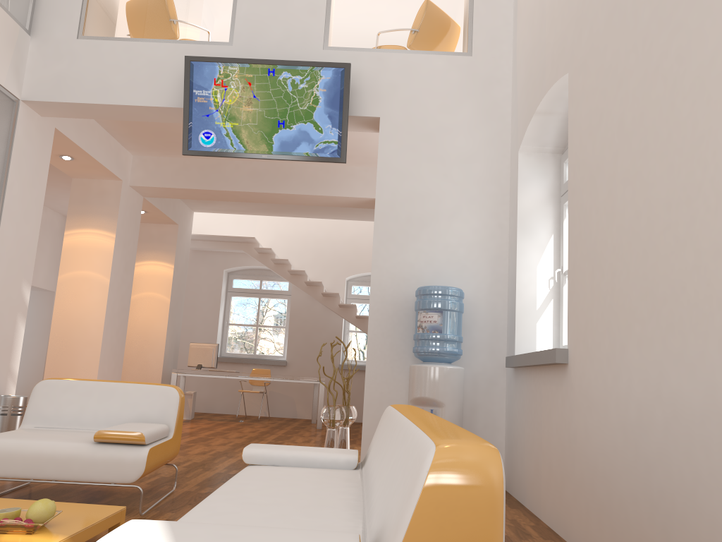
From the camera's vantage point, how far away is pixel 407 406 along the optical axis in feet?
9.18

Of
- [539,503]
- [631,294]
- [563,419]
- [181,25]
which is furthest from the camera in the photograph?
[181,25]

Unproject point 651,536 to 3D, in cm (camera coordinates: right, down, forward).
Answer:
(106, 97, 229)

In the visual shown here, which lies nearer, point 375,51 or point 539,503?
point 539,503

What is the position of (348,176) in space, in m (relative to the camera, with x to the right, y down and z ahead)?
(-0.15, -1.19, 7.85)

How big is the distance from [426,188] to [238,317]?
9.16m

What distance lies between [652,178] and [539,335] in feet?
8.00

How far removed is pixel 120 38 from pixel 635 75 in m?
4.57

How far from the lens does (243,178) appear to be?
25.8 ft

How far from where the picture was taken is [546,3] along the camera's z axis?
14.2 feet

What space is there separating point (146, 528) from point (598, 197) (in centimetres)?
252

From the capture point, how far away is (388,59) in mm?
5465

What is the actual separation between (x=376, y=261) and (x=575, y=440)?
2384 millimetres

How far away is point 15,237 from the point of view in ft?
18.1

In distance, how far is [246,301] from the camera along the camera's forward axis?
13.7 m

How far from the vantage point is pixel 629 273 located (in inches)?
103

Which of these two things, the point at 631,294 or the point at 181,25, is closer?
the point at 631,294

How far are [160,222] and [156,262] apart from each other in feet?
2.04

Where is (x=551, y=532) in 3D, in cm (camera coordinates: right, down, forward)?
(105, 144, 344)

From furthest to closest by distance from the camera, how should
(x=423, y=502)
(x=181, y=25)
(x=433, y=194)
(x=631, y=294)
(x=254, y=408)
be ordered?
(x=254, y=408), (x=181, y=25), (x=433, y=194), (x=631, y=294), (x=423, y=502)

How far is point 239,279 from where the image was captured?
39.4ft

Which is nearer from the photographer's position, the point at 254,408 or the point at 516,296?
the point at 516,296

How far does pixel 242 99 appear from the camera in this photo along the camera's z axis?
5.23 meters
